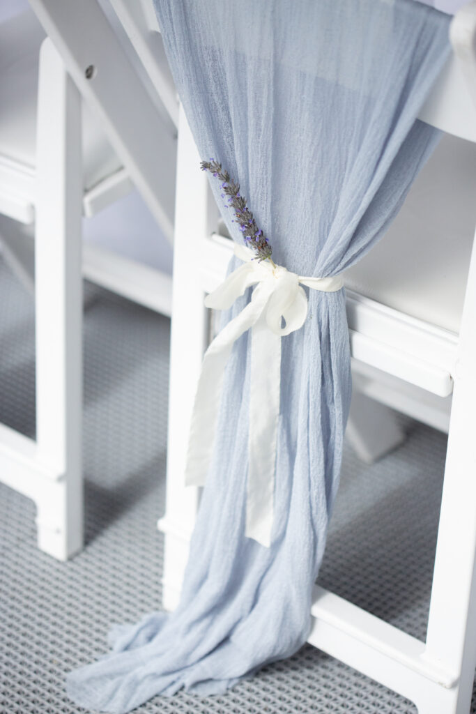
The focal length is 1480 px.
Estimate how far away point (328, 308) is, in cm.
126.7
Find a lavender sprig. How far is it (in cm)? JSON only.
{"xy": [240, 211], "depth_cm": 125.7}
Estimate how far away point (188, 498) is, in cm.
147.3
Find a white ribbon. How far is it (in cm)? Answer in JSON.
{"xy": [265, 374], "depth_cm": 131.5}
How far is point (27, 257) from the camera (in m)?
1.981
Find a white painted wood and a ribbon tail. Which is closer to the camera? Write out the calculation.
White painted wood: pixel (60, 306), depth ≈ 149.0 cm
Ribbon tail: pixel (262, 430), depth ≈ 132.9 cm
Depths: 132.9 < 149.0
Closer: ribbon tail
